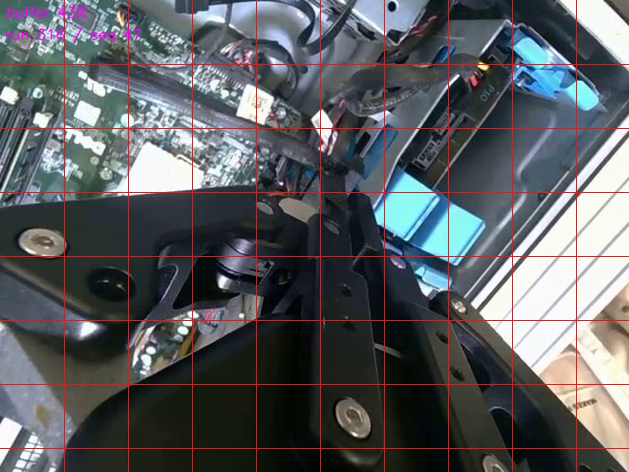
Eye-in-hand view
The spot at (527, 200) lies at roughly 8.6 inches from the camera.
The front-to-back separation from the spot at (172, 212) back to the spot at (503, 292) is 13.5 inches.
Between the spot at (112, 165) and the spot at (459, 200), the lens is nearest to the spot at (459, 200).
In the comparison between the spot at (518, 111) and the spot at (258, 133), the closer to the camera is the spot at (258, 133).
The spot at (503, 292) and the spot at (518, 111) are 9.1 inches apart.
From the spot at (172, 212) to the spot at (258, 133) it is 2.7 inches.
